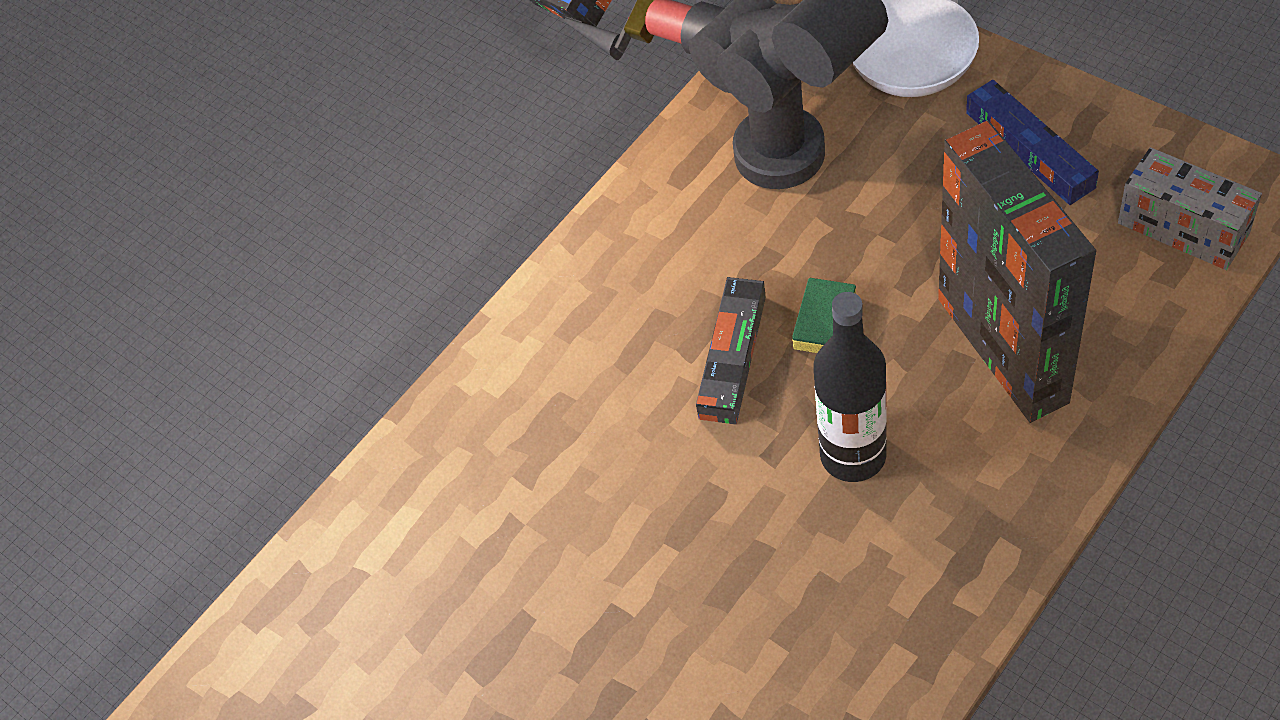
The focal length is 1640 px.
### What distance separates point column 1180, row 35 from the camera?
3.05 metres

### Distance of the bowl at column 920, row 48 from the lens?
2.20 metres

### What's the distance between the bowl at column 920, row 48 and point column 982, row 9?
1.03 metres

